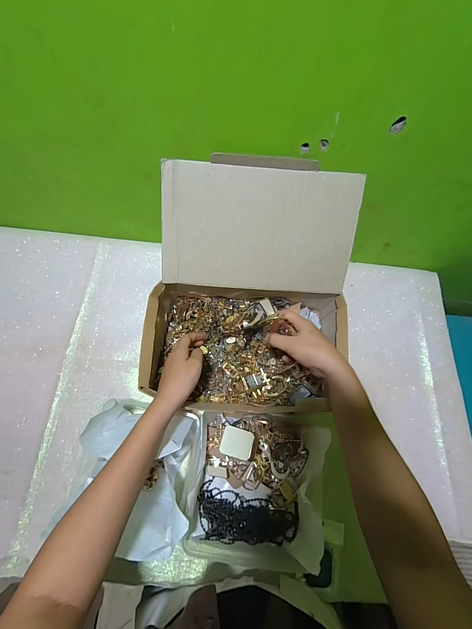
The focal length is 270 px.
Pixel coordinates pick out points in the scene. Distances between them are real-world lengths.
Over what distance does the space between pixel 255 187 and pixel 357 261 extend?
1.086 ft

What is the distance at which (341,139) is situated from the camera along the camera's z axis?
1.184 ft

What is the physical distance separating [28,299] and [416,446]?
2.622 feet

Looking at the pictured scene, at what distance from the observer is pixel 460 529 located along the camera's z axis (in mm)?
434

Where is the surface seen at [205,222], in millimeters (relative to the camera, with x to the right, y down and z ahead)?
(-50, -151, 438)

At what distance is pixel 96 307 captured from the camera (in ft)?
1.813

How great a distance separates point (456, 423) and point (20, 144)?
2.846 feet

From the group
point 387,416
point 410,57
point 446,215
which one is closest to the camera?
point 410,57

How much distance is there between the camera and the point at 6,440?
1.491 feet

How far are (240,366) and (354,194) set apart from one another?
344mm

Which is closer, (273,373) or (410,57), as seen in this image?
(410,57)

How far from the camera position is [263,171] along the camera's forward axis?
40.2cm

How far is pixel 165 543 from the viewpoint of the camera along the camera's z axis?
0.355 meters

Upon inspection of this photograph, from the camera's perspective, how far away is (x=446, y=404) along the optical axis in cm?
49.9

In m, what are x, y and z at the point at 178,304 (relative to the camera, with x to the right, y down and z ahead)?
(-0.118, -0.020, 0.542)

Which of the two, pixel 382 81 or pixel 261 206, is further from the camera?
pixel 261 206

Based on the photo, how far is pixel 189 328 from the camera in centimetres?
52.1

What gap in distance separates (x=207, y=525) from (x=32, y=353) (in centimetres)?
44.1

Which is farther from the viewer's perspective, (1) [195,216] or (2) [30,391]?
(2) [30,391]

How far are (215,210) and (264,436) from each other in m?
0.376

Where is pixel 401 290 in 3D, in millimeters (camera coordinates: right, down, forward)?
(368, -53, 592)

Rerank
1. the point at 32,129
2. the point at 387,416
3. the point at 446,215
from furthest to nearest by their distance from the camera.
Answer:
the point at 387,416
the point at 446,215
the point at 32,129

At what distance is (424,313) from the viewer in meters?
0.566
